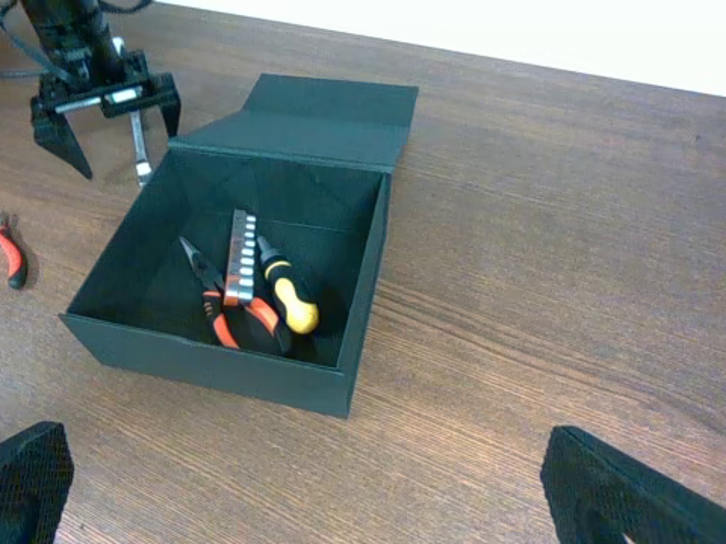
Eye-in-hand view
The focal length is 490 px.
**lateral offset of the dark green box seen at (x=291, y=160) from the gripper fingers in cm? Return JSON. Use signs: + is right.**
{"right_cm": -1.5}

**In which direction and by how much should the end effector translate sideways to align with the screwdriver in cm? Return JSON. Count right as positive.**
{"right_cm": -0.7}

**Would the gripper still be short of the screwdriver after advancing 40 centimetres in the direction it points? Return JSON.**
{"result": false}

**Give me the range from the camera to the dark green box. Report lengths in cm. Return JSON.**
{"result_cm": 41.4}

